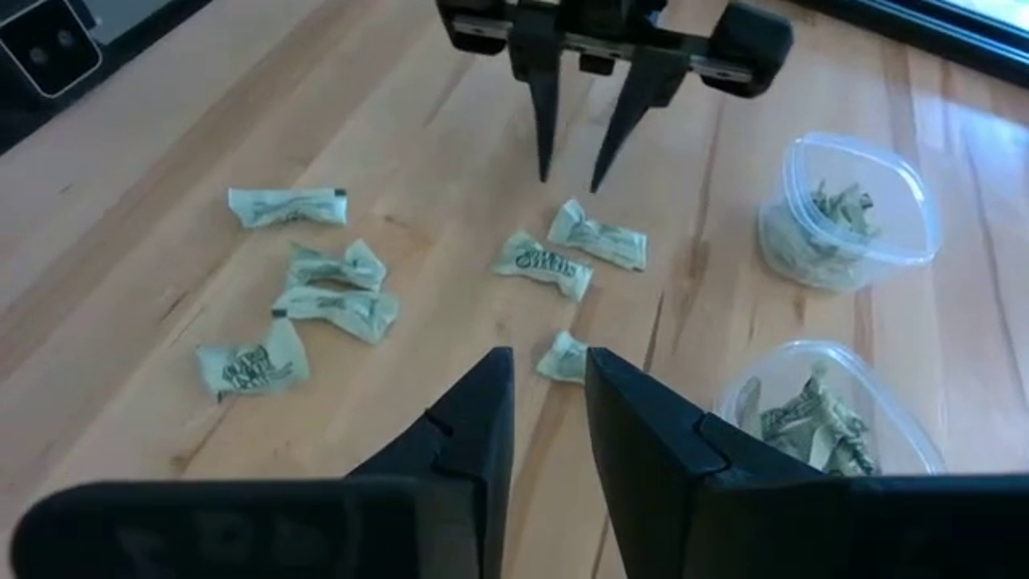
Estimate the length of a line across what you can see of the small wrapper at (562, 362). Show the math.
Actual span ≈ 2.6 cm
Endpoints: (557, 380), (570, 334)
Span in the image = √((570 − 557)² + (380 − 334)²) = 48 px
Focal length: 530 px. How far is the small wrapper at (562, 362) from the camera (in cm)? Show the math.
Distance from the camera = focal length × actual span / span in the image = 530 × 2.6 / 48 = 28.7 cm
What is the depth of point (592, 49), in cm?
29.3
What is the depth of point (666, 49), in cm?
27.9
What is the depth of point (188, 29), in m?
0.35
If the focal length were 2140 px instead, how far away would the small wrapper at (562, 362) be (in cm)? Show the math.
Distance from the camera = focal length × actual span / span in the image = 2140 × 2.6 / 48 = 115.9 cm
